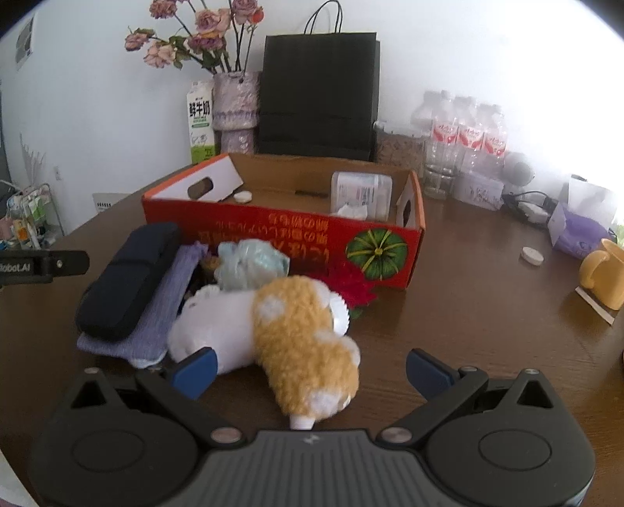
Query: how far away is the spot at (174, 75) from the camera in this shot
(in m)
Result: Judging by eye, the spot at (174, 75) is 0.653 m from the camera.
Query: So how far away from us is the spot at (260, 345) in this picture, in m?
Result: Judging by eye, the spot at (260, 345) is 0.178 m from the camera.
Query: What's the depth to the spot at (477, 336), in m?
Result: The estimated depth of the spot at (477, 336) from the camera is 0.239 m.
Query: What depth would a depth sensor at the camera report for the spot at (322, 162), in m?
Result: From the lens, the spot at (322, 162) is about 0.448 m away.
